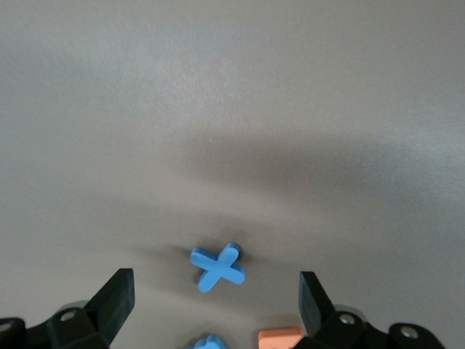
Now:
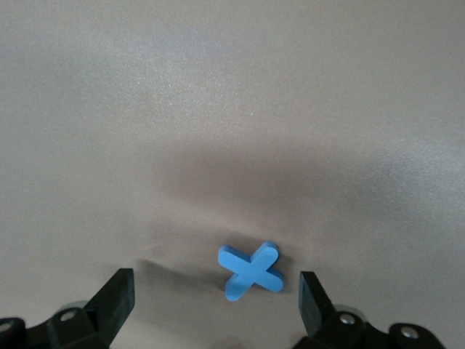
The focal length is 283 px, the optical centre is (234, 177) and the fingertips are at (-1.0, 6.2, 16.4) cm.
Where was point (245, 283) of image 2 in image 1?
[214, 278]
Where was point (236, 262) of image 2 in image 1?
[205, 261]
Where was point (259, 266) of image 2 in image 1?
[224, 263]
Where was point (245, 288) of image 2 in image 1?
[214, 281]
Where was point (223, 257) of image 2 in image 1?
[194, 257]
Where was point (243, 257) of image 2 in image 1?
[210, 257]
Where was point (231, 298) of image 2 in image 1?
[203, 290]
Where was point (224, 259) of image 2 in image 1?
[195, 259]
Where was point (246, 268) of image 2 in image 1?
[214, 266]
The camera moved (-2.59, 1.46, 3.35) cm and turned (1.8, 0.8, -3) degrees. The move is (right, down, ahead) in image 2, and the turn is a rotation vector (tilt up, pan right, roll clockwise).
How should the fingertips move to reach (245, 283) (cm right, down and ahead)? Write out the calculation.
In image 1: (214, 278)
Lens distortion: small
Corrected for the turn = (214, 278) rotated by (-1.8, -0.8, 3) degrees = (204, 287)
Shift in x = 204 - 245 = -41 px
Pixels from centre = 204 - 234 = -30 px
Depth = (focal length * move right - pixels from centre * move ahead) / shift = (283 * (-2.59) - (-30) * 3.35) / (-41) = (-732.97 - (-100.5)) / (-41) = -632.47 / (-41) = 15.4 cm
Right of the camera = (x - centre x) * depth / focal length = (245 - 234) * 15.4 / 283 = 0.6 cm
Down from the camera = (y - centre y) * depth / focal length = (283 - 177) * 15.4 / 283 = 5.8 cm
Offset = (right, down, depth) - fingertips = (0.6, 5.8, 15.4) - (-1.0, 6.2, 16.4) = (1.6, -0.4, -1.0) cm
Would closing now pinch that exact spot? yes
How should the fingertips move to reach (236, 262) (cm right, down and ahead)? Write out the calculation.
In image 1: (205, 261)
Lens distortion: small
Corrected for the turn = (205, 261) rotated by (-1.8, -0.8, 3) degrees = (196, 269)
Shift in x = 196 - 236 = -40 px
Pixels from centre = 196 - 234 = -38 px
Depth = (focal length * move right - pixels from centre * move ahead) / shift = (283 * (-2.59) - (-38) * 3.35) / (-40) = (-732.97 - (-127.3)) / (-40) = -605.67 / (-40) = 15.1 cm
Right of the camera = (x - centre x) * depth / focal length = (236 - 234) * 15.1 / 283 = 0.1 cm
Down from the camera = (y - centre y) * depth / focal length = (262 - 177) * 15.1 / 283 = 4.5 cm
Offset = (right, down, depth) - fingertips = (0.1, 4.5, 15.1) - (-1.0, 6.2, 16.4) = (1.1, -1.7, -1.3) cm
Would closing now pinch that exact spot? maybe
